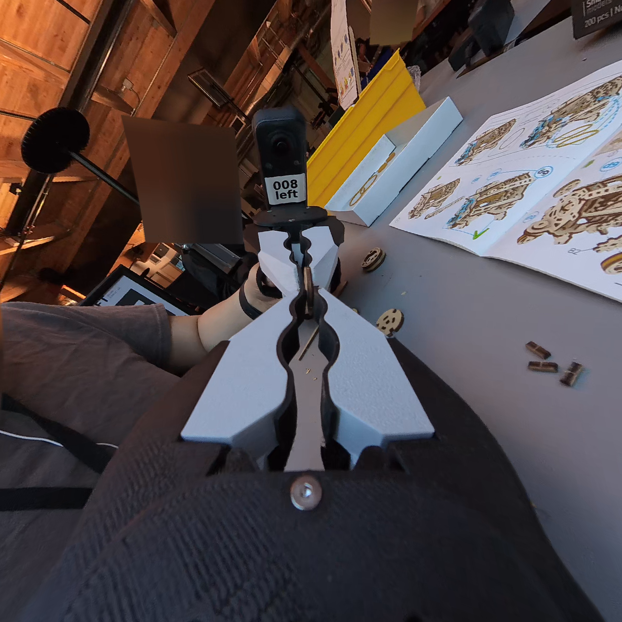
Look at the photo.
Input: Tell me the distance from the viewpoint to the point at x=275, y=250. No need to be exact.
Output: The camera is 194 mm from the point at x=275, y=250.
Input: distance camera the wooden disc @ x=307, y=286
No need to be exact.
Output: The camera is 139 mm from the wooden disc @ x=307, y=286.
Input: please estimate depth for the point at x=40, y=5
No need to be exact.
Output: It's about 2438 mm away.
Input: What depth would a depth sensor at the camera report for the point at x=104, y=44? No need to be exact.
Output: Maybe 2722 mm.
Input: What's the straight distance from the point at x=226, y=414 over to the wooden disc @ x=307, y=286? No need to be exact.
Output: It comes to 83 mm.
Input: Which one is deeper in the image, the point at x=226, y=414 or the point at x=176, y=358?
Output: My answer is the point at x=176, y=358.
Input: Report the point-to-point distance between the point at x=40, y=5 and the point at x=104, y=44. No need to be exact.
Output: Just about 475 mm.
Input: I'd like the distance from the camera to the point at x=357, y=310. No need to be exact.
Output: The depth is 245 mm.
